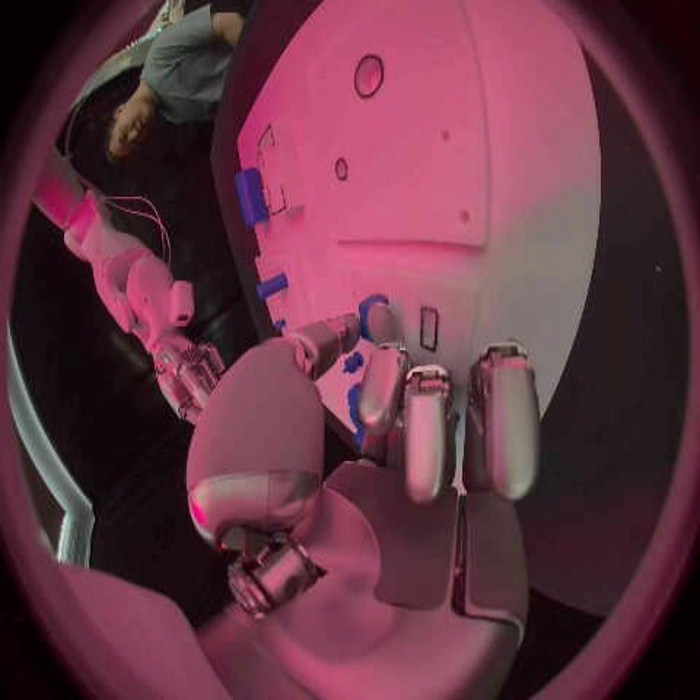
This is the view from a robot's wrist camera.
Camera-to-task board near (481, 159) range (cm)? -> ~5.8 centimetres
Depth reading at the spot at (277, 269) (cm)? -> ~25.2 centimetres
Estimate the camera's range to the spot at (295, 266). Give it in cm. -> ~21.5 centimetres
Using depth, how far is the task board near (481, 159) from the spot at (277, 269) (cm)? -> ~25.1 centimetres
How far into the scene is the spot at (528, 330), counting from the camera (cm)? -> ~7.5 centimetres
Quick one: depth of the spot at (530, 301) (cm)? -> ~7.0 centimetres
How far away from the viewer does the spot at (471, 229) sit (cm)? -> ~7.4 centimetres
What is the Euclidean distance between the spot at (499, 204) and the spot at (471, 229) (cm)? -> ~1.6 centimetres
